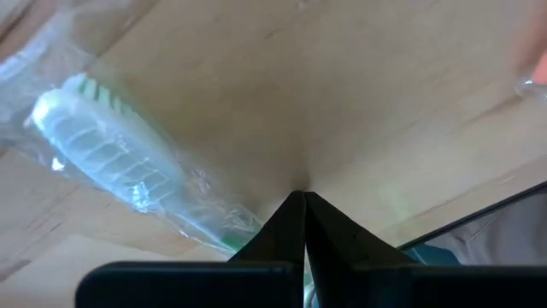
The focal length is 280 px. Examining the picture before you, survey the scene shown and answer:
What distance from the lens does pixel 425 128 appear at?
0.302ft

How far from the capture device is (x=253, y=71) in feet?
0.21

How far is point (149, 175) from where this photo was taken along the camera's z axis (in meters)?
0.09

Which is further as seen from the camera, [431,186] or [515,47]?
[431,186]

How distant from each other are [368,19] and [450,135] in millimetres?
62

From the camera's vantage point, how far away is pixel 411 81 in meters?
0.08

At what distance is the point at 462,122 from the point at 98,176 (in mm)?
121

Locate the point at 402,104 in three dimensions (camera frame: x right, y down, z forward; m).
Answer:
(0.038, -0.015, 0.082)

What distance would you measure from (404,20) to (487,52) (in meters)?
0.03

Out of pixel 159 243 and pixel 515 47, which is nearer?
pixel 515 47

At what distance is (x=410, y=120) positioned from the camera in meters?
0.09

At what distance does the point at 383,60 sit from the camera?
0.07 meters

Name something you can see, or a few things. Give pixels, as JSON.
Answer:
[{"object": "wrapped green toothbrush", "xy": [129, 167]}]

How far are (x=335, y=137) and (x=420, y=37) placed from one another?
0.03m

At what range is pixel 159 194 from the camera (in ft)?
0.31

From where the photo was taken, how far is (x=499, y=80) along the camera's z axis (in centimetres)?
8.6

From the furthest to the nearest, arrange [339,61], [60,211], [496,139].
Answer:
[496,139], [60,211], [339,61]

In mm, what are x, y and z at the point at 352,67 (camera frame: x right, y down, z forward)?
(19, -22, 68)
